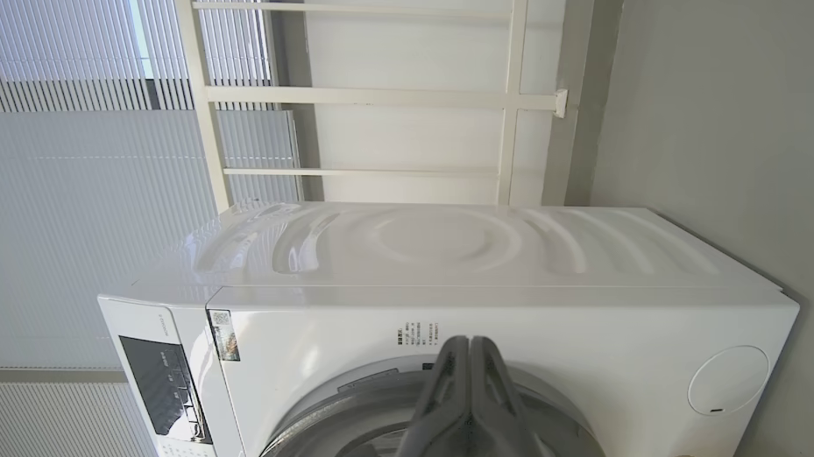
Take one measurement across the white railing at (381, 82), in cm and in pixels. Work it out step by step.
True span: about 81.2 cm
Edge pixels: (191, 87), (519, 80)
Span in the image = sqrt((519 - 191)^2 + (87 - 80)^2) = 328 px
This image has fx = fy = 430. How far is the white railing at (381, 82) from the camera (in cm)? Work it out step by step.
Distance from the camera = focal length * true span / span in the image = 430 * 81.2 / 328 = 106.5 cm
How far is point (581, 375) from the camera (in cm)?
49.7
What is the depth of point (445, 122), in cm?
115.0
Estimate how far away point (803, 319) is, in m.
0.493
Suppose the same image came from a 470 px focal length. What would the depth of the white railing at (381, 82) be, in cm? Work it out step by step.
Distance from the camera = focal length * true span / span in the image = 470 * 81.2 / 328 = 116.4 cm
